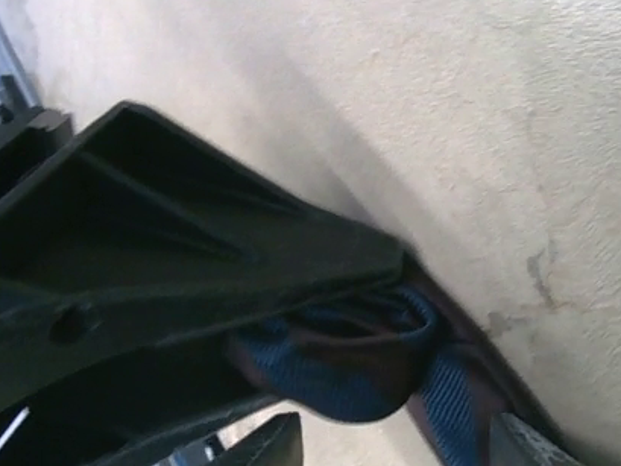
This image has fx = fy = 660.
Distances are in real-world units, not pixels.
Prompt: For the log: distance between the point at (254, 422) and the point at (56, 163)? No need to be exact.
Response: 8 inches.

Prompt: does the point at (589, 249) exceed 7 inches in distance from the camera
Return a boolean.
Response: False

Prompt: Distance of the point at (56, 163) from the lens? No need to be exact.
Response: 6 inches.

